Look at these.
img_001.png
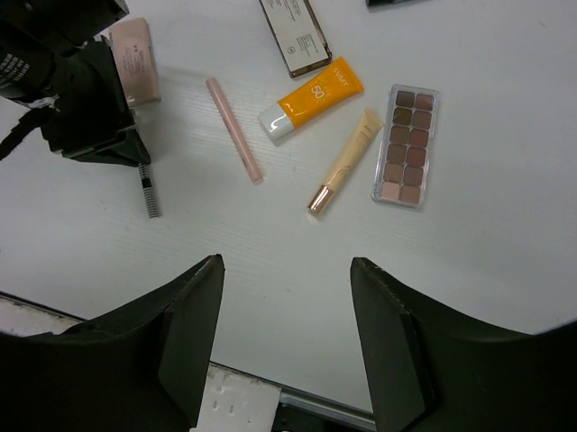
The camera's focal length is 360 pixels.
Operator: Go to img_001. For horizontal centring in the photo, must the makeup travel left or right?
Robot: Left
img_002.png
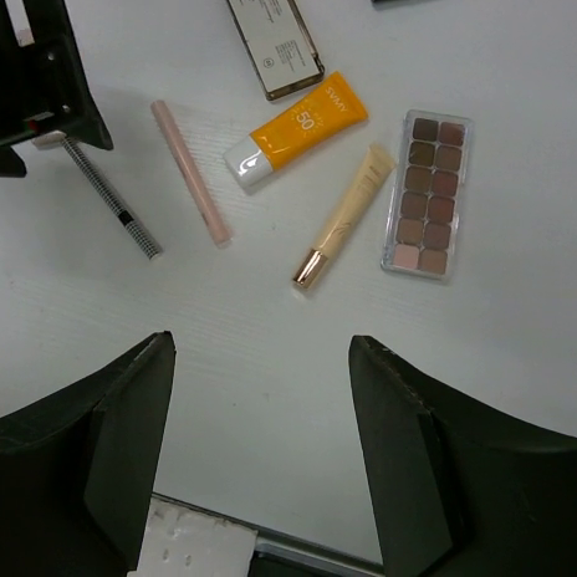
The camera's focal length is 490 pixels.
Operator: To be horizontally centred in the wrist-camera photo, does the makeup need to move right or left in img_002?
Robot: Left
